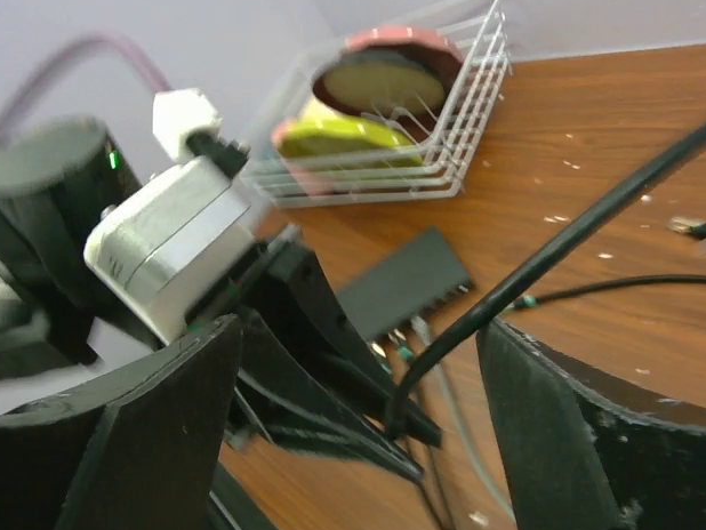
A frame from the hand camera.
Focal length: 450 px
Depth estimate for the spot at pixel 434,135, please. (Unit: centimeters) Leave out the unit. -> 49.4
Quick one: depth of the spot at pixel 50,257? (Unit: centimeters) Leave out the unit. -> 20.2
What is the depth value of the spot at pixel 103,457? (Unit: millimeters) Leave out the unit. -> 72
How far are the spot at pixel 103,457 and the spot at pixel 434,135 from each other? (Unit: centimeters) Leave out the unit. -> 47.5
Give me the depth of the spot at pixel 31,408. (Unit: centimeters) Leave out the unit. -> 7.3
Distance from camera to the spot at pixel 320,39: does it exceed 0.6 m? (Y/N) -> Y.
